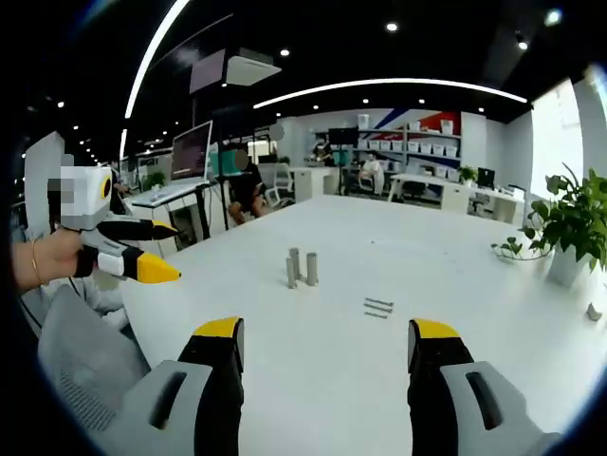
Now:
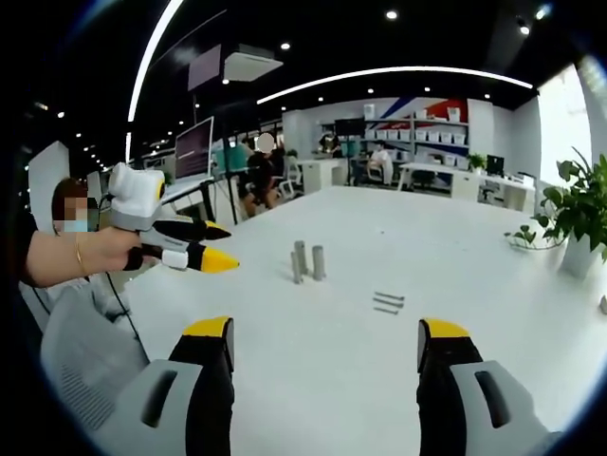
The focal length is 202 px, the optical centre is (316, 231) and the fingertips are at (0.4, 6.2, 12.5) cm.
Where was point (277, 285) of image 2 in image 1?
[272, 290]
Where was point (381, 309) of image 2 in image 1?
[372, 314]
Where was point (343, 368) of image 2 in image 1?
[337, 368]
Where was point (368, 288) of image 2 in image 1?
[359, 294]
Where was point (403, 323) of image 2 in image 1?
[392, 328]
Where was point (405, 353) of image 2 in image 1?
[394, 355]
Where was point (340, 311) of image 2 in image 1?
[332, 315]
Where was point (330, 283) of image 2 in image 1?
[323, 288]
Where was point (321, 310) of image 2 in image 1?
[315, 313]
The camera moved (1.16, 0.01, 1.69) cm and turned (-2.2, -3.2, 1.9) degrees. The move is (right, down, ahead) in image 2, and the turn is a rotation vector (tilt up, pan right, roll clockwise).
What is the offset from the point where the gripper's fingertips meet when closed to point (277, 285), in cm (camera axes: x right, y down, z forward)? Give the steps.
Match in image 1: (272, 290)
Lens distortion: small
Without the rotation = (272, 290) rotated by (2.2, 3.2, -1.9) degrees = (286, 282)
Disparity in x = 286 − 277 = 9 px, too small to triangulate
Depth by eye ≈ 36.1 cm
Right of the camera ≈ -7.2 cm
Down from the camera ≈ 10.0 cm
Offset = (right, down, depth) − fingertips = (-7.2, 10.0, 36.1) − (0.4, 6.2, 12.5) = (-7.6, 3.8, 23.6) cm
Between the fingers? no
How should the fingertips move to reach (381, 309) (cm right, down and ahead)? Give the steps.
Match in image 1: (372, 314)
Lens distortion: small
Without the rotation = (372, 314) rotated by (2.2, 3.2, -1.9) degrees = (386, 304)
Disparity in x = 386 − 381 = 5 px, too small to triangulate
Depth by eye ≈ 28.1 cm
Right of the camera ≈ 10.1 cm
Down from the camera ≈ 12.0 cm
Offset = (right, down, depth) − fingertips = (10.1, 12.0, 28.1) − (0.4, 6.2, 12.5) = (9.7, 5.8, 15.6) cm
Between the fingers? no
